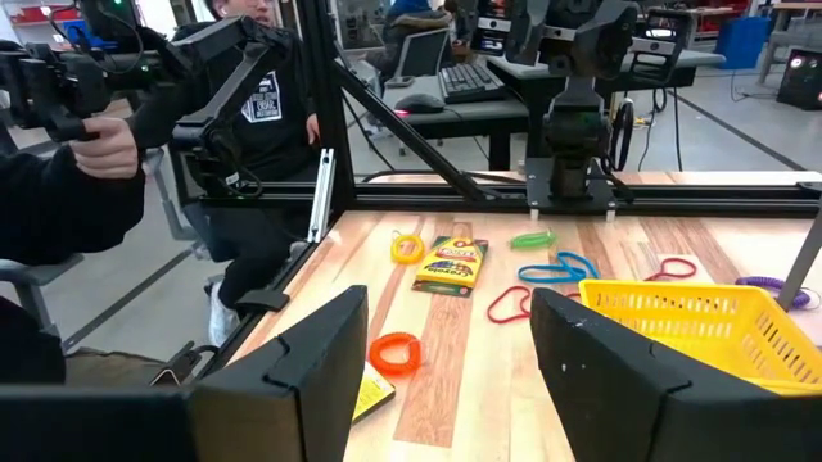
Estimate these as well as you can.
- gripper-frame offset to the orange coil at x=398, y=339: Left 2.4 cm; down 19.2 cm; forward 25.8 cm.
